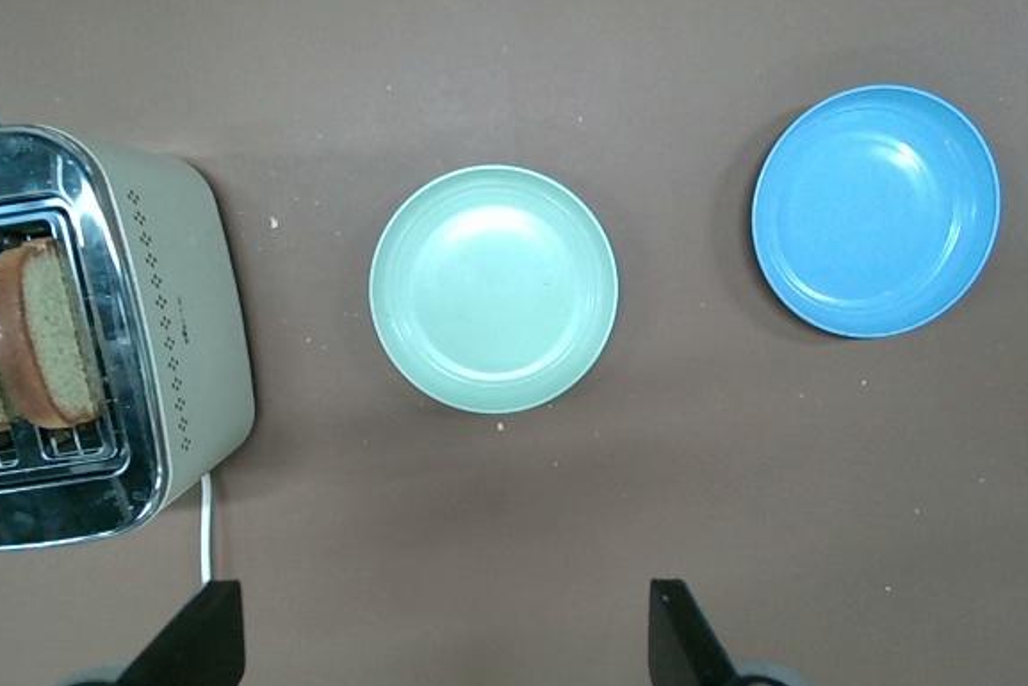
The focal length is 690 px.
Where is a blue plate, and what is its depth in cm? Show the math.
Position in the image: (875, 209)
Opposite edges: (875, 86), (875, 335)
Size in the image = 335 - 86 = 249 px
Real size ~ 19.7 cm
Distance = focal length * real size / size in the image = 690 * 19.7 / 249 = 54.6 cm
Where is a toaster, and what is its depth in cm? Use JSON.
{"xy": [132, 214], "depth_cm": 41.6}
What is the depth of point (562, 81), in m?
0.553
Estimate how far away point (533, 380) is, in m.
0.573
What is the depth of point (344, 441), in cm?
59.4
